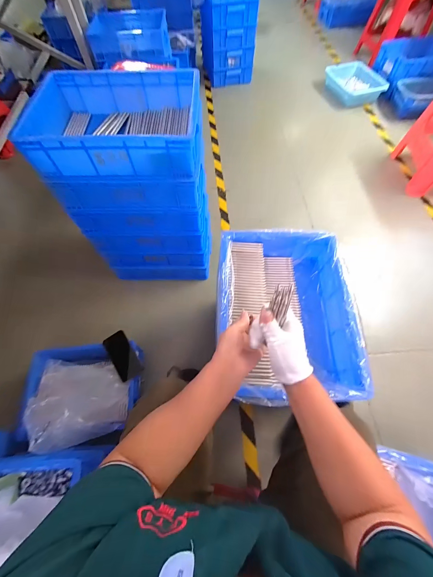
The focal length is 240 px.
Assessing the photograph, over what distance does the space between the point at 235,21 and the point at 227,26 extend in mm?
51

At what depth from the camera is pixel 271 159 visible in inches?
59.08

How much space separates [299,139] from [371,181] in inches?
21.19

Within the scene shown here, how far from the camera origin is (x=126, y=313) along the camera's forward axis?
3.145 ft

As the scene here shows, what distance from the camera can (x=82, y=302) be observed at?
1296 millimetres

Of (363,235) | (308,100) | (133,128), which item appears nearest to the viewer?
(133,128)

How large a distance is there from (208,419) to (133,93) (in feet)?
2.76

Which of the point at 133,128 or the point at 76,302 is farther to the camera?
the point at 76,302

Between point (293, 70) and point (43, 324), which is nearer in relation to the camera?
point (43, 324)

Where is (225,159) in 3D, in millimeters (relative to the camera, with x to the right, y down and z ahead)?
(53, -753, 1409)

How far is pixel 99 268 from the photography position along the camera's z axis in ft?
4.62

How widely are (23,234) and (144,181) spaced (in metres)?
1.03

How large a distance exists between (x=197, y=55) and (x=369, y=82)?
1.23 m

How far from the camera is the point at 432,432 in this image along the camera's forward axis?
3.640 ft

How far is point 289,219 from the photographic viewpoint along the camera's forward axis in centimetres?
120.3

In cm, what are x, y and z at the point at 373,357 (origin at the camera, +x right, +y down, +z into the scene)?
(86.0, 37.8, 132.8)

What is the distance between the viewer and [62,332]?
1.23m

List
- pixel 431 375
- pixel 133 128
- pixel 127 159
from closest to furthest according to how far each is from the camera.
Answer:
pixel 127 159, pixel 133 128, pixel 431 375

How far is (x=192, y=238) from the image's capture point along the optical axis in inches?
32.62

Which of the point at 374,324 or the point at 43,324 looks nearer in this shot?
the point at 43,324

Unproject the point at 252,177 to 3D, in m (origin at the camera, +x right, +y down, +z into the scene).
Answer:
(0.197, -0.609, 1.330)

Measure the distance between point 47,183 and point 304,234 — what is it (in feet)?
2.21

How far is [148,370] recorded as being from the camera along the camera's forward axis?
2.928 ft
